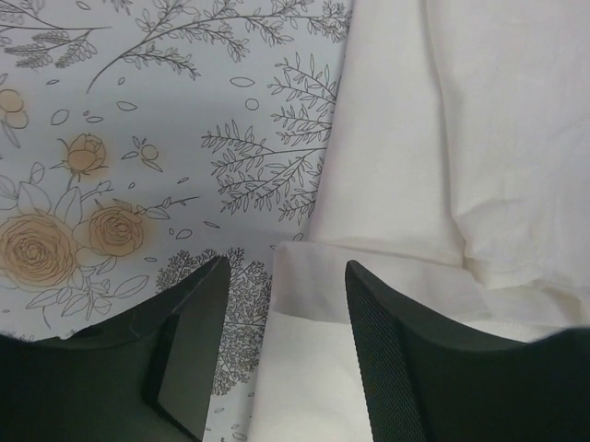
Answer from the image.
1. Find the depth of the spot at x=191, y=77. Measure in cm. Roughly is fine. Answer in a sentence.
Its depth is about 17 centimetres.
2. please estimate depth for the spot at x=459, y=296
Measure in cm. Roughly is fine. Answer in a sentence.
I'd say 18 centimetres.
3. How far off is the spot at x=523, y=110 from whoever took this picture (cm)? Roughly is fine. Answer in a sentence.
Its depth is about 19 centimetres.
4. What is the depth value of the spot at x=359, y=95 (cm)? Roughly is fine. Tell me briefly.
Estimated at 18 centimetres.
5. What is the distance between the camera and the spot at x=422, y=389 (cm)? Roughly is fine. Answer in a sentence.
It's about 6 centimetres away.
